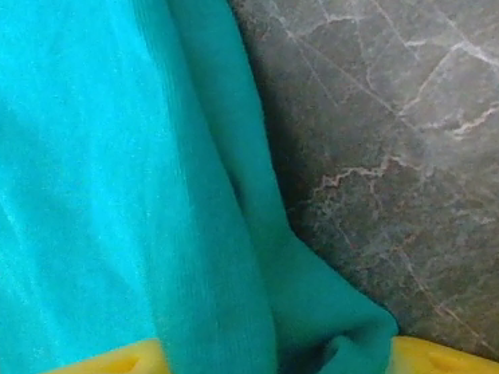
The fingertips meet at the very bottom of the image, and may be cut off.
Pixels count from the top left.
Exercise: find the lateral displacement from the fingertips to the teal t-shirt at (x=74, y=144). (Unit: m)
left 0.060 m
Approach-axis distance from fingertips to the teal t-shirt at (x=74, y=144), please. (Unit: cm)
7.1 cm
